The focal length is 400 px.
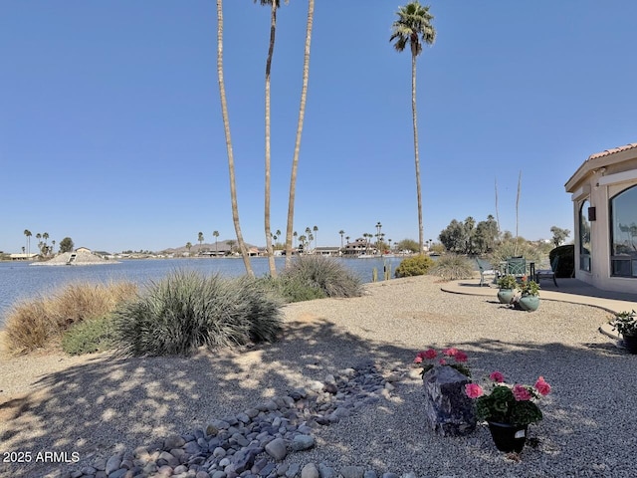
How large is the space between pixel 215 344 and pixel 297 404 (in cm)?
205

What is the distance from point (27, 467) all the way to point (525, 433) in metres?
3.46

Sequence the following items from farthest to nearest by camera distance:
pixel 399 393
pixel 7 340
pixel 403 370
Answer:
pixel 7 340
pixel 403 370
pixel 399 393

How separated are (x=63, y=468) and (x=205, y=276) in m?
3.87

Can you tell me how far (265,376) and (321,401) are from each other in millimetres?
887

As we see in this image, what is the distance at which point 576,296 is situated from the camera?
9117 mm

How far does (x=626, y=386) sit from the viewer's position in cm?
366

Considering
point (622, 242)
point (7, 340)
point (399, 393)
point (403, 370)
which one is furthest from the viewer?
point (622, 242)

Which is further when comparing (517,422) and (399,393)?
(399,393)

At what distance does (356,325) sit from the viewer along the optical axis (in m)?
7.18

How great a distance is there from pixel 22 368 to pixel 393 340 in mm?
5343

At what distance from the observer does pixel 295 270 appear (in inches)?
448

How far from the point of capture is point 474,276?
15930mm

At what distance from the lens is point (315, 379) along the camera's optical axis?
443cm

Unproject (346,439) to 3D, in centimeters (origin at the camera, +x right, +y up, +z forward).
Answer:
(21, -148, 297)

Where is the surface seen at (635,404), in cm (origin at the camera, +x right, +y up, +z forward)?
(255, -133, 324)

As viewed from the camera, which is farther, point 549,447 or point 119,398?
point 119,398

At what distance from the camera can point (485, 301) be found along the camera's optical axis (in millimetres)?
9406

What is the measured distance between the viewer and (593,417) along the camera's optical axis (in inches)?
119

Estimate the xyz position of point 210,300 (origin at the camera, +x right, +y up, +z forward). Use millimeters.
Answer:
(-1571, -890, 5855)

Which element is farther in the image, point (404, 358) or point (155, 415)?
point (404, 358)

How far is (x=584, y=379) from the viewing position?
3.92m

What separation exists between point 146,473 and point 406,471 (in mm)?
1698
